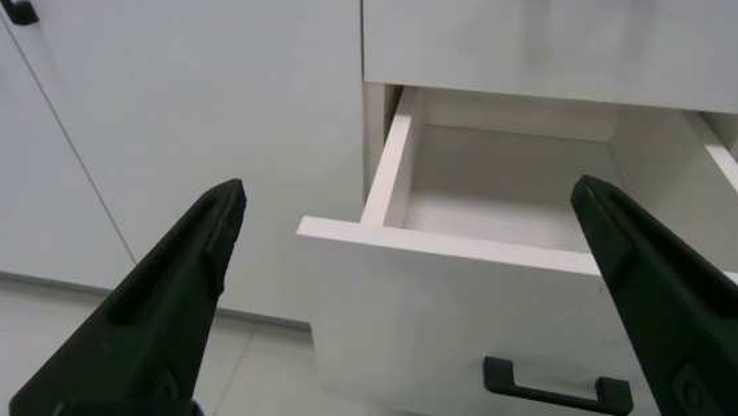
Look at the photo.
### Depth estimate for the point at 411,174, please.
53.2 cm

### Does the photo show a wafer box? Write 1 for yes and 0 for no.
0

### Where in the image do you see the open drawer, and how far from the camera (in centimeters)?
461,248, 24.6 cm

